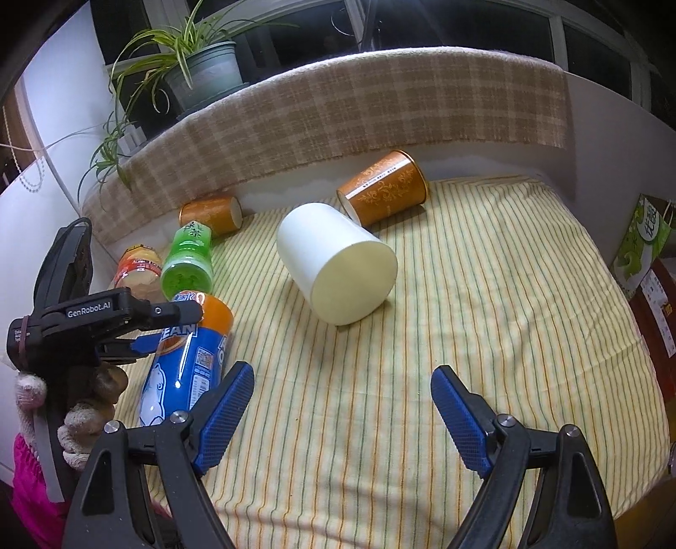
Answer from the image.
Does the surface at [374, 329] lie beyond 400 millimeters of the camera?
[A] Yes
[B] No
B
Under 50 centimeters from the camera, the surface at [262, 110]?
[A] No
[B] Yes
B
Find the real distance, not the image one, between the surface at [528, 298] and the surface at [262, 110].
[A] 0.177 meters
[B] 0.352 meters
B
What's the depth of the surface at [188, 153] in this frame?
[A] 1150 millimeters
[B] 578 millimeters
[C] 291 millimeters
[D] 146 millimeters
C
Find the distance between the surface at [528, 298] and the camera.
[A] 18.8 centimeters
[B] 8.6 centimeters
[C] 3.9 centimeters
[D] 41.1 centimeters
A
